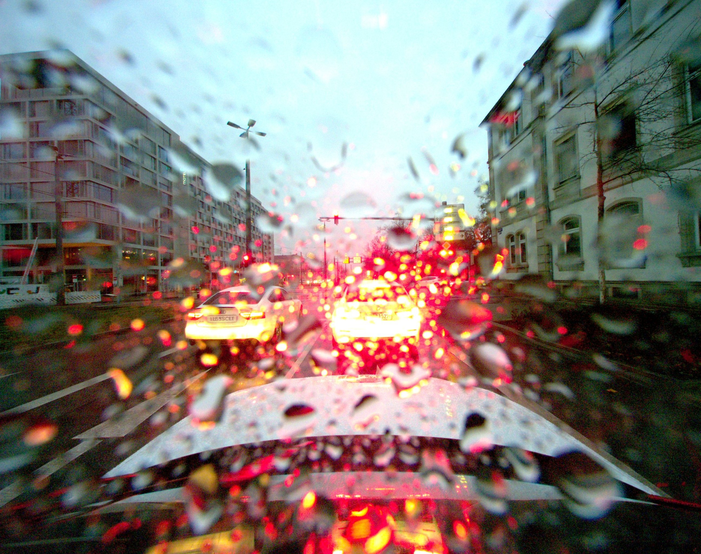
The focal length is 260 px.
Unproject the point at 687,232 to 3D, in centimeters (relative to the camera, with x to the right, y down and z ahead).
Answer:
(977, -124, 772)

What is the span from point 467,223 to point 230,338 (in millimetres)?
14804

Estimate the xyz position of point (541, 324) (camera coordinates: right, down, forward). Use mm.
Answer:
(4475, 1165, 6327)

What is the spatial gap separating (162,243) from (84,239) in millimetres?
15085

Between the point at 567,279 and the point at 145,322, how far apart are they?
1757cm

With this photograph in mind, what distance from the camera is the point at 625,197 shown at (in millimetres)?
9402

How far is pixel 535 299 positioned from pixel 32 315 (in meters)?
27.6

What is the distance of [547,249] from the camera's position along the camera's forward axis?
1315 cm

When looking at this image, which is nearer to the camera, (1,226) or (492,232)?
(492,232)

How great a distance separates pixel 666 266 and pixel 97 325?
18.9 metres

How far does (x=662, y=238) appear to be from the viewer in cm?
830

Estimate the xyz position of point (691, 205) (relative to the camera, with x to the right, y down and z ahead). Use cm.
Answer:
(984, -203, 769)

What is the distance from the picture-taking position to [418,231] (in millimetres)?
16572

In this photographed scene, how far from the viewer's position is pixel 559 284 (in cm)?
1265

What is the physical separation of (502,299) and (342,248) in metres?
56.2

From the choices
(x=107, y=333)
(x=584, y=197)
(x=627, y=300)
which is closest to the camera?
(x=107, y=333)

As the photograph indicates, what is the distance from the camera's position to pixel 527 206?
14545 millimetres

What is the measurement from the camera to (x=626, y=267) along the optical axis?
31.1ft

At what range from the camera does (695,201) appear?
7607 millimetres

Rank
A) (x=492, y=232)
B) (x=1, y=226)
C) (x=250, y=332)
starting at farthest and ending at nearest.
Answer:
1. (x=1, y=226)
2. (x=492, y=232)
3. (x=250, y=332)

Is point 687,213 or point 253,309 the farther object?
point 687,213

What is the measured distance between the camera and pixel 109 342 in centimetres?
661
